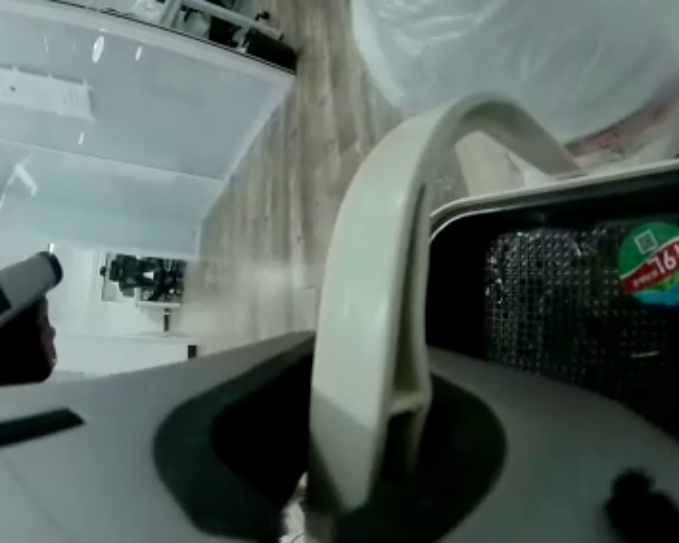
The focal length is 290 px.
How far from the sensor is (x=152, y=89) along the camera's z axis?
115.2 centimetres

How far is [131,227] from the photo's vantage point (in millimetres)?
2792

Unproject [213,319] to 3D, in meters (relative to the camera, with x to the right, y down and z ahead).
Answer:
(-1.020, 0.424, 2.344)

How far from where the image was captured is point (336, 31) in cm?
91.2

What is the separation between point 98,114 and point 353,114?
160.2 cm

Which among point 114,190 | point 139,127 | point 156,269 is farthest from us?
point 156,269

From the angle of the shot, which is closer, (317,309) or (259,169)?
(317,309)

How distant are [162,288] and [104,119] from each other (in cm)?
374.4

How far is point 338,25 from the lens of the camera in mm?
905

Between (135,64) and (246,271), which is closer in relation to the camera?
(135,64)

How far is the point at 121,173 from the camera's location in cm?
195.9

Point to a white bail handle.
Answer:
[376,277]

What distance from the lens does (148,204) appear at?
2.600 metres

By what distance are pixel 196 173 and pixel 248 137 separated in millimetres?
694

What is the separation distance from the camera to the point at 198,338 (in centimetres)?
293.1

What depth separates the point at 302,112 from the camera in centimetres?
114.3

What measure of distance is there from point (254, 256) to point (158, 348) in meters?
2.258

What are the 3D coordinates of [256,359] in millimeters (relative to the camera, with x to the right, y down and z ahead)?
(-27, 29, 95)
